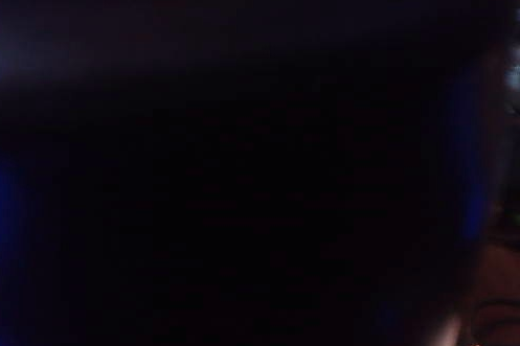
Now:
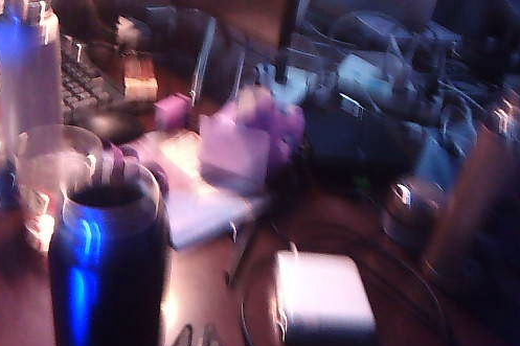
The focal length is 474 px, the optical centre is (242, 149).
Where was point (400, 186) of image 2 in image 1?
out of view
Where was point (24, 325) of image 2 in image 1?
out of view
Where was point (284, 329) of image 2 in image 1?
out of view
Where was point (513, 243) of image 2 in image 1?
out of view
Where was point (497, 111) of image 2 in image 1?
out of view
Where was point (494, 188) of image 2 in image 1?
out of view
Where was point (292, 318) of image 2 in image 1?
out of view
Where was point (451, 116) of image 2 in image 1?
out of view
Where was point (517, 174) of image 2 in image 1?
out of view
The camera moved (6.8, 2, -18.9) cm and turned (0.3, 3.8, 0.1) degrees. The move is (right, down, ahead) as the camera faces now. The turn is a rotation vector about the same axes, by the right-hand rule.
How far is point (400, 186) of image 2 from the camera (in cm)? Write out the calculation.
In image 1: out of view, so can't triangulate
Depth by eye: about 54.1 cm
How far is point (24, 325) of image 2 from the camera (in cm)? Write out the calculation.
In image 1: out of view, so can't triangulate
Depth by eye: about 39.0 cm
